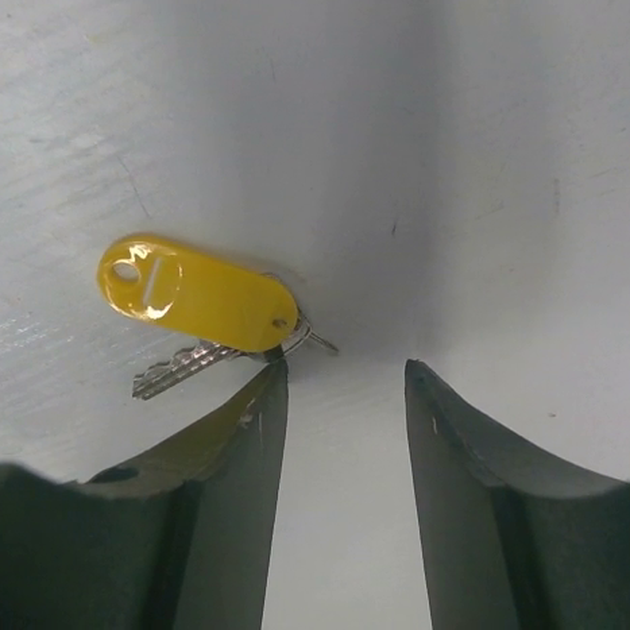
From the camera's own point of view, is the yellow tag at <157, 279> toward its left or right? Left.
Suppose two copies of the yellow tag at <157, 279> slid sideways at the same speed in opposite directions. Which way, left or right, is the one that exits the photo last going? Right.
